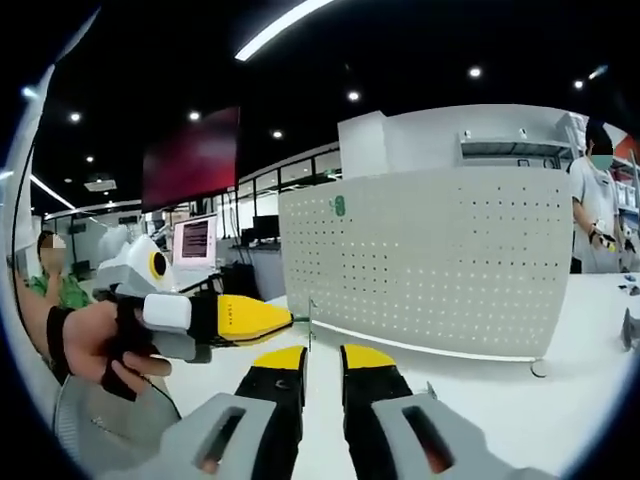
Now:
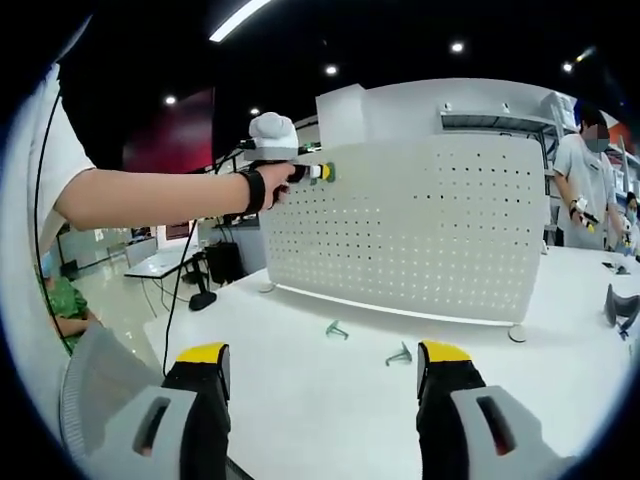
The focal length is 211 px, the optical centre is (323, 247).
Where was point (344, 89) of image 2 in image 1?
[365, 116]
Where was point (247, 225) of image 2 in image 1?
[264, 249]
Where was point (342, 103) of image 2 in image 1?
[363, 130]
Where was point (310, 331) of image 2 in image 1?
[324, 362]
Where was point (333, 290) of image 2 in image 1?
[347, 322]
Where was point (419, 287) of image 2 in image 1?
[434, 323]
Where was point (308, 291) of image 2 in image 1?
[321, 321]
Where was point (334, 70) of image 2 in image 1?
[356, 96]
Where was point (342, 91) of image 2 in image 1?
[363, 118]
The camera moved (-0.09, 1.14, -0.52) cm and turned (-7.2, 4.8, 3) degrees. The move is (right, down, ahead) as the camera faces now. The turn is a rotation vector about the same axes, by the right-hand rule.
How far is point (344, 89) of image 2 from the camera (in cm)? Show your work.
Same point in image 1: (365, 116)
Lens distortion: too large to triangulate
Estimated depth ≈ 235.3 cm
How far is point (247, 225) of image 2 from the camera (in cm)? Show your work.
Same point in image 1: (264, 249)
Lens distortion: small
Without the rotation = (264, 249) rotated by (7.2, -4.8, -3) degrees = (243, 226)
Shift in x = 243 - 247 = -4 px, too small to triangulate
Estimated depth ≈ 249.8 cm
